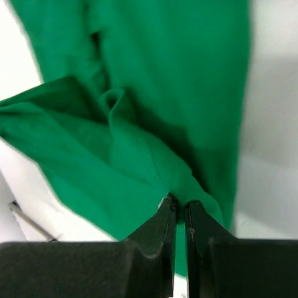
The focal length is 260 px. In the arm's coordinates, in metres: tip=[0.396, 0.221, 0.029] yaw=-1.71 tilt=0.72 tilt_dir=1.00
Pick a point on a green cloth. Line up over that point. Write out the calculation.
Green cloth: pixel (133, 78)
Spot straight below the gripper: (204, 176)
Error right in the picture ~ -0.059 m
Error up in the picture ~ 0.053 m
Picture right, in the arm's axes = (cos(yaw), sin(yaw)) = (cos(-1.71), sin(-1.71)) = (-0.139, -0.990)
Picture up, in the arm's axes = (-sin(yaw), cos(yaw)) = (0.990, -0.139)
Move = error right * picture right + error up * picture up = -0.059 * (-0.139, -0.990) + 0.053 * (0.990, -0.139) = (0.061, 0.051) m
Target = tip + move = (0.396, 0.221) + (0.061, 0.051) = (0.457, 0.272) m
Length of the move = sqrt(0.061**2 + 0.051**2) = 0.080 m
Lined up to begin with (within 0.02 m)? 0.080 >= 0.02, so no
